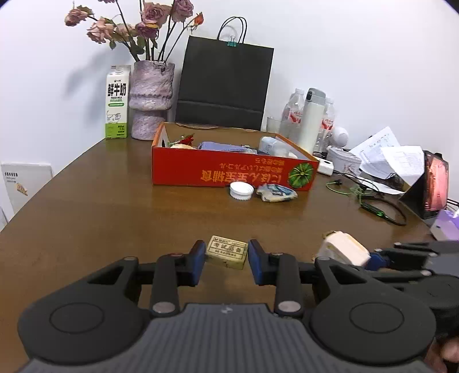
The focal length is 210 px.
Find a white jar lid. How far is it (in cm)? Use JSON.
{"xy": [241, 190], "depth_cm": 36.3}
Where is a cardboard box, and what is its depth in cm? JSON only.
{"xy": [193, 167], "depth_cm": 36.0}
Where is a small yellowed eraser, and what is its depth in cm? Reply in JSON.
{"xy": [223, 251], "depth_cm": 14.7}
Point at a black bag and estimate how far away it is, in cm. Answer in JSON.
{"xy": [223, 82], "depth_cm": 55.4}
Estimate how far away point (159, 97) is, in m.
0.54
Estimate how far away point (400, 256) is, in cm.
14.4
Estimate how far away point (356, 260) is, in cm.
15.2
